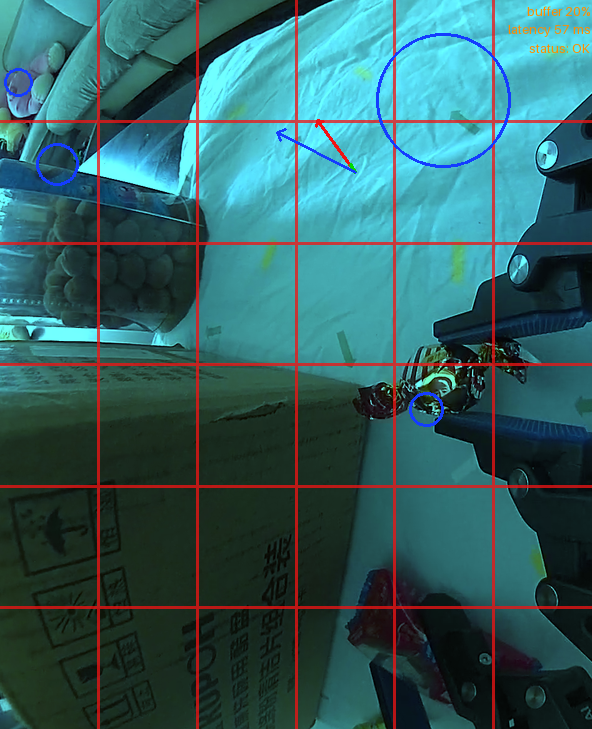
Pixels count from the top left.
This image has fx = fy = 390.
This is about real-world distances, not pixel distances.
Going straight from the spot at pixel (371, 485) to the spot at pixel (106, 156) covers 49.8 centimetres.
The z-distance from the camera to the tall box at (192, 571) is 8.7 centimetres.
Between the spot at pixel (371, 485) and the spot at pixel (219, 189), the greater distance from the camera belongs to the spot at pixel (219, 189).
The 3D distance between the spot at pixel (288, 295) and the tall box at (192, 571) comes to 13.0 centimetres.
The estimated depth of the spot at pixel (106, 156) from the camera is 40.6 centimetres.
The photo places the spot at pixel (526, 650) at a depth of 10.2 centimetres.
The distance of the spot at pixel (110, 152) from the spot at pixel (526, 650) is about 58.6 centimetres.
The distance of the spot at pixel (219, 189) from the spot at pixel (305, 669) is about 27.1 centimetres.
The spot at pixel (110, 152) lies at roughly 39.6 centimetres from the camera.
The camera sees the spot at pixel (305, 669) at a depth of 14.4 centimetres.
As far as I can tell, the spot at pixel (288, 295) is 18.2 centimetres from the camera.
